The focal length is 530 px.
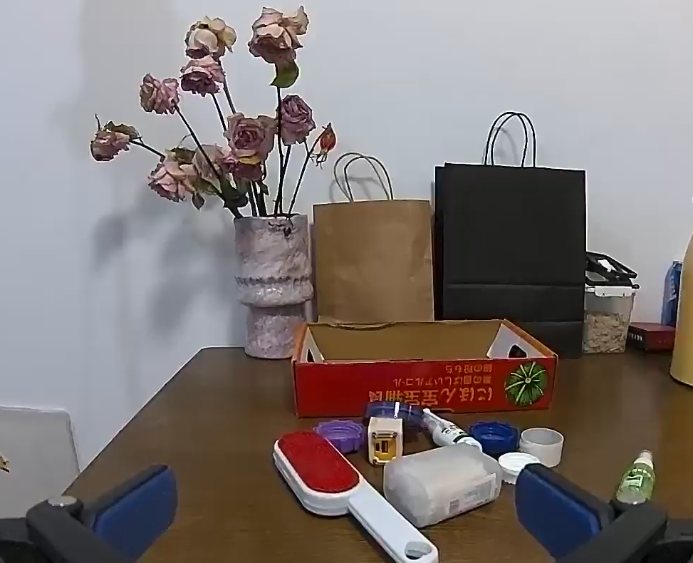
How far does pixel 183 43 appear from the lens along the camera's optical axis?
0.915 meters

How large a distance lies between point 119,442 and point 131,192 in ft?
1.865

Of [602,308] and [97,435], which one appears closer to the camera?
[602,308]

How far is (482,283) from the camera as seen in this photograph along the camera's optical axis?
85.3cm

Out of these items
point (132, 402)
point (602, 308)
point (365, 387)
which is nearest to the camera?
point (365, 387)

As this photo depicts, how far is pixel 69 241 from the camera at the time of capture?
3.195ft

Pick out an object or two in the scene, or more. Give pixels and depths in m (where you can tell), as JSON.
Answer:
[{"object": "green spray bottle", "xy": [636, 479], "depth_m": 0.375}, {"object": "open red cardboard box", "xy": [422, 390], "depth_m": 0.615}, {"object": "brown bag", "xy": [372, 251], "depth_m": 0.900}, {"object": "white dropper bottle", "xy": [447, 430]}, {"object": "clear plastic box", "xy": [444, 486]}, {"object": "small yellow-white box", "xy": [384, 441], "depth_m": 0.490}]

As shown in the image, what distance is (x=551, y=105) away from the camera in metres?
0.915

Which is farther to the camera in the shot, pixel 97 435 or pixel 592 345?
pixel 97 435

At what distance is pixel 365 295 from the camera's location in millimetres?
902

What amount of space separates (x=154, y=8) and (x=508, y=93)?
0.701 m

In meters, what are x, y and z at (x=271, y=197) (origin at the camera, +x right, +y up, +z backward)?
(-0.136, 0.152, -0.947)

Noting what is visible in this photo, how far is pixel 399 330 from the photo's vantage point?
83.3 centimetres

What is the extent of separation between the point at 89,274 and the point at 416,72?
739mm

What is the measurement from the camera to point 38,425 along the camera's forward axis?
3.341ft

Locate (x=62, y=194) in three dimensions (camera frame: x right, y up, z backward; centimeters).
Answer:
(-57.3, 18.8, -96.0)

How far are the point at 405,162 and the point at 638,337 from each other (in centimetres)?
54.1

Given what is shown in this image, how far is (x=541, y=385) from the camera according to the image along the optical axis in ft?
2.033
